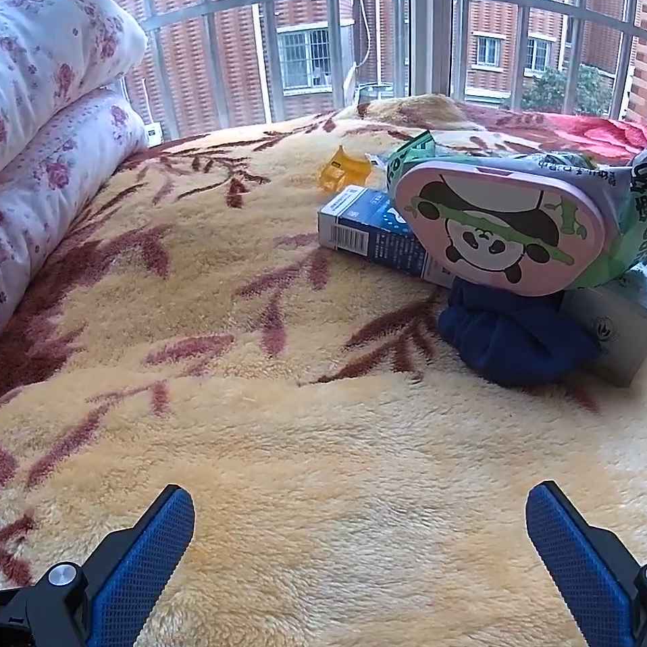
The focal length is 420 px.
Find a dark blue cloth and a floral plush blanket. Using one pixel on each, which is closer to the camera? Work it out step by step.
Dark blue cloth: pixel (514, 338), depth ≈ 21.1 cm
Floral plush blanket: pixel (291, 477), depth ≈ 17.4 cm
Comparison: 17.4 < 21.1
Answer: floral plush blanket
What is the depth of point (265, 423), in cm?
19.5
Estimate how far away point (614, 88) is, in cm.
55.2
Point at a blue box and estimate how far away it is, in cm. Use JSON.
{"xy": [373, 237], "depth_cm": 27.6}
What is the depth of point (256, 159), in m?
0.431
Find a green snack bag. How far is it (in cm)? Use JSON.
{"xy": [639, 221], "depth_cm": 15.4}
